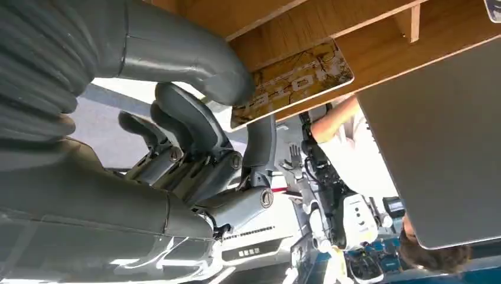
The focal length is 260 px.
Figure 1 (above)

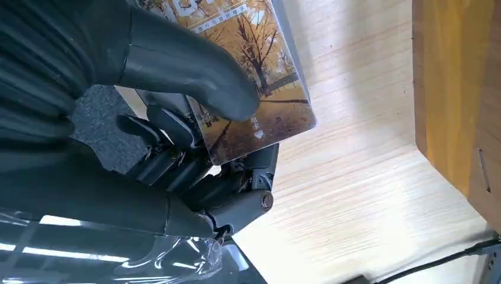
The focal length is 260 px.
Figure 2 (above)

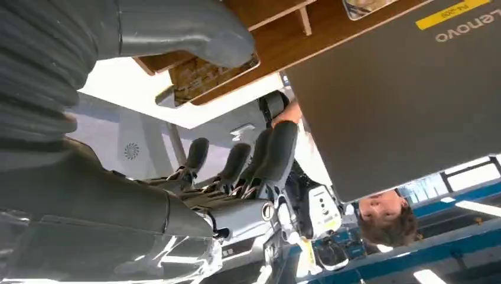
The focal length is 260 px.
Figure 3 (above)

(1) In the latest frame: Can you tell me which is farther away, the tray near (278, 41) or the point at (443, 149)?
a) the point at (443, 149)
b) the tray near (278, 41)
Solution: a) the point at (443, 149)
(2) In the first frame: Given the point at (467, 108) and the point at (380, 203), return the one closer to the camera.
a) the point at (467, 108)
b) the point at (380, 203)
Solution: a) the point at (467, 108)
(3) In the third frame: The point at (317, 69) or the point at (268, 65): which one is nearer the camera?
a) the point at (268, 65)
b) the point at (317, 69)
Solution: a) the point at (268, 65)
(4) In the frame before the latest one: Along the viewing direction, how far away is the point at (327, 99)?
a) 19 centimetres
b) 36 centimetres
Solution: a) 19 centimetres
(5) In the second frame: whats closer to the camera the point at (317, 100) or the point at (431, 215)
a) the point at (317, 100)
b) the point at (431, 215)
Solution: a) the point at (317, 100)
